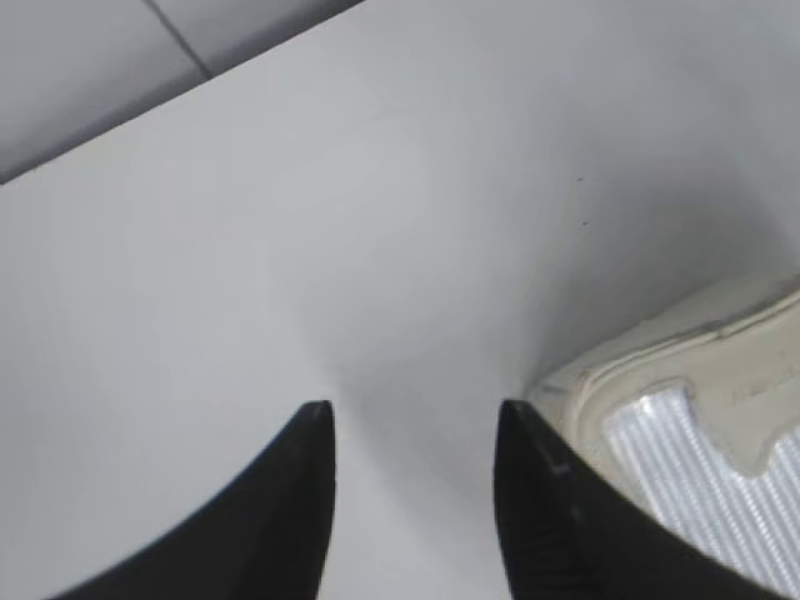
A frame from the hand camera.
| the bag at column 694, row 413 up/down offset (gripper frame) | Down by 2.7 in. |
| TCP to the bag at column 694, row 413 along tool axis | 4.8 in. |
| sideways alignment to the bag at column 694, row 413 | Right by 4.7 in. |
